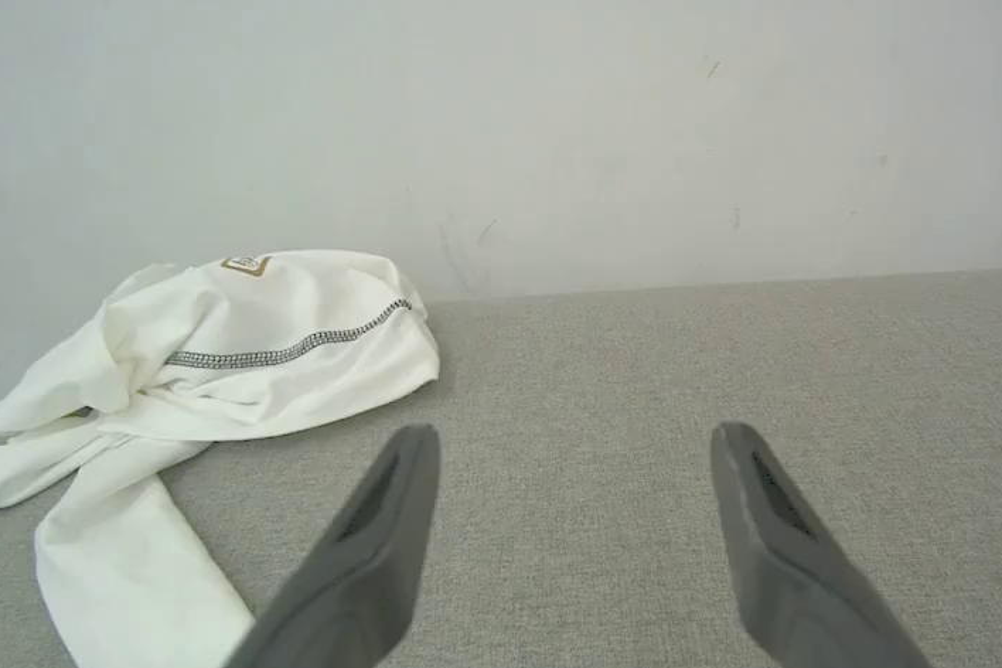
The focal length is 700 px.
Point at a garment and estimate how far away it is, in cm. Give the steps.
Position in the image: (237, 348)
Opposite edges: (41, 587), (345, 252)
Apparent size = √((345 - 41)² + (587 - 252)²) = 452 px
Physical size ≈ 22.4 cm
Distance from the camera = focal length · physical size / apparent size = 700 · 22.4 / 452 = 34.7 cm
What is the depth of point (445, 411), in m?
0.368
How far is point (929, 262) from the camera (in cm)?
66.7
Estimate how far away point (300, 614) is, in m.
0.071
